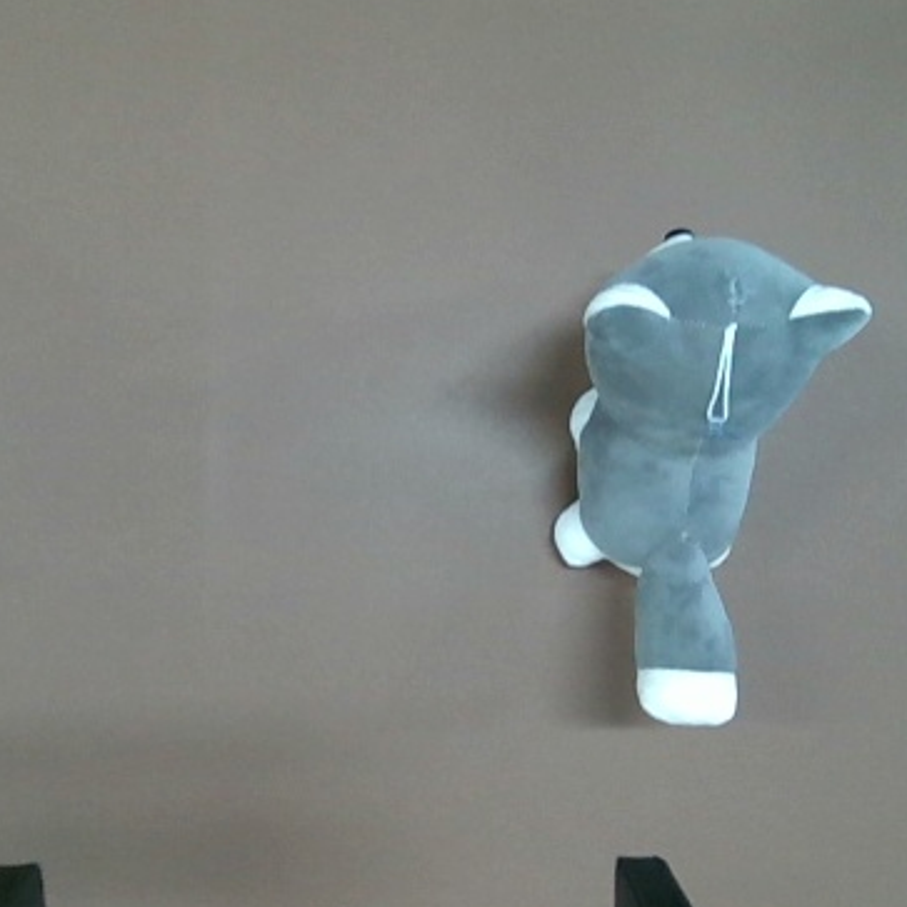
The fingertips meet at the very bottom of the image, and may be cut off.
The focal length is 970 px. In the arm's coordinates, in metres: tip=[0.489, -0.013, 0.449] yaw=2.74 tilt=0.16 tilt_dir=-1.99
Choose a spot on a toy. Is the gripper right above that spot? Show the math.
Toy: pixel (708, 333)
Where the gripper would land: (371, 646)
Offset right in the image ≈ 0.167 m
Offset up in the image ≈ 0.163 m
Image right, in the arm's axes = (cos(yaw), sin(yaw)) = (cos(2.74), sin(2.74)) = (-0.920, 0.391)
Image up, in the arm's axes = (-sin(yaw), cos(yaw)) = (-0.391, -0.920)
Move = offset right × image right + offset up × image up = 0.167 × (-0.920, 0.391) + 0.163 × (-0.391, -0.920) = (-0.217, -0.085) m
Target = tip + move = (0.489, -0.013) + (-0.217, -0.085) = (0.272, -0.098) m
Distance to move = √((-0.217)² + (-0.085)²) = 0.233 m
Lined up (within 0.02 m)? 0.233 ≥ 0.02, so no
